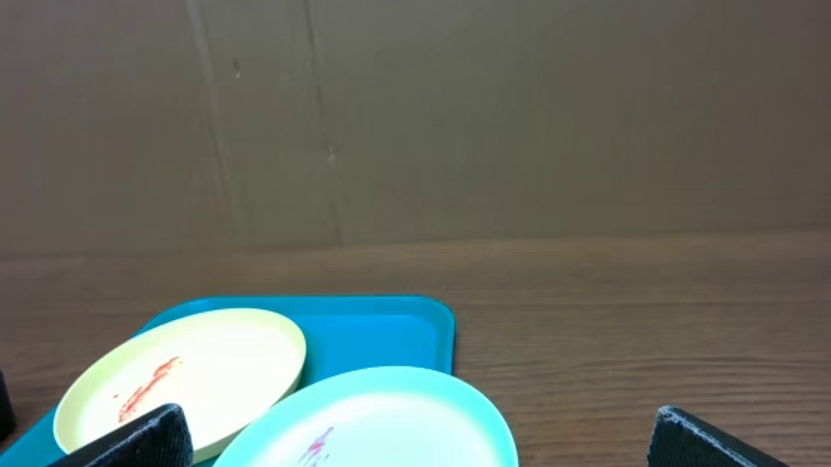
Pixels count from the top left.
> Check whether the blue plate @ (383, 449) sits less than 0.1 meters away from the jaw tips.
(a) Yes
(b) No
(b) No
